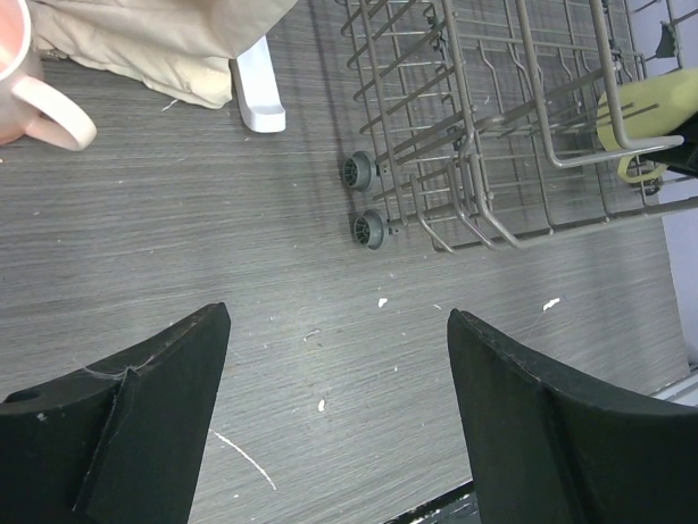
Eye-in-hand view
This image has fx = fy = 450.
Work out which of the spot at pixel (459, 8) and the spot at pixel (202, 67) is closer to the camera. It looks like the spot at pixel (202, 67) is nearer.
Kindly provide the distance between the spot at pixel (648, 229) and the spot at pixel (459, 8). The distance is about 412 mm.
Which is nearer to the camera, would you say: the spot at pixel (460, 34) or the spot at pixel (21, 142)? Looks like the spot at pixel (21, 142).
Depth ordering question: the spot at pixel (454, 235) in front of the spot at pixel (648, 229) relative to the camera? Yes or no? Yes.
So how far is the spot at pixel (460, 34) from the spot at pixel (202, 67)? That's roughly 309 mm.
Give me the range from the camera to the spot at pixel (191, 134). Looks like 342 mm.
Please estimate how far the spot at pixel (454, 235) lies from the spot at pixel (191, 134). roughly 268 mm
